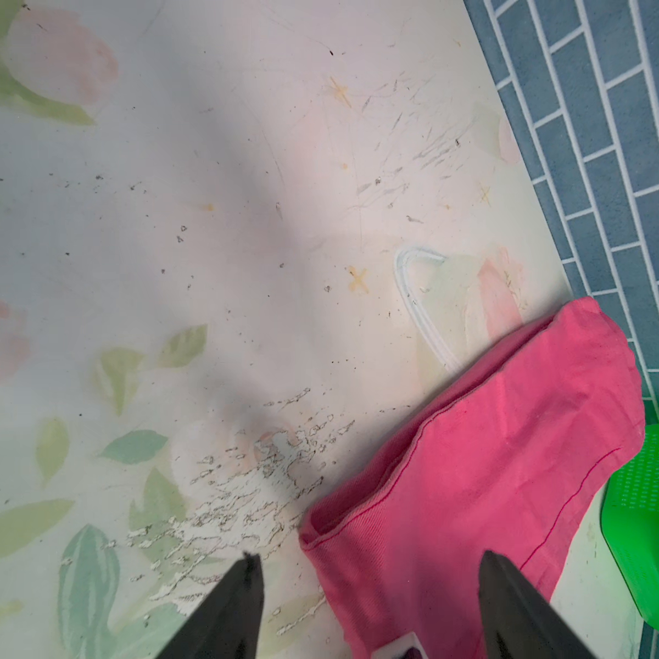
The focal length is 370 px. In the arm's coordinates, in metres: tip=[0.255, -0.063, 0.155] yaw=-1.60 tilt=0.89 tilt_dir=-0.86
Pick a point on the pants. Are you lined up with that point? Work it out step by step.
Pants: at (479, 456)
Where the gripper would land if lowered straight down: (192, 466)
Gap right in the picture ≈ 0.248 m
Gap up in the picture ≈ -0.023 m (measured in the arm's xy plane; from this camera angle, the point appears above the landing spot)
Picture right, in the arm's axes = (cos(yaw), sin(yaw)) = (cos(-1.60), sin(-1.60)) = (-0.029, -1.000)
Picture up, in the arm's axes = (-sin(yaw), cos(yaw)) = (1.000, -0.029)
Move = gap right * picture right + gap up * picture up = 0.248 * (-0.029, -1.000) + (-0.023) * (1.000, -0.029) = (-0.030, -0.247) m
New position = tip + move = (0.255, -0.063) + (-0.030, -0.247) = (0.225, -0.310) m
Distance to move = sqrt((-0.030)^2 + (-0.247)^2) = 0.249 m
Lined up (within 0.02 m)? 0.249 >= 0.02, so no
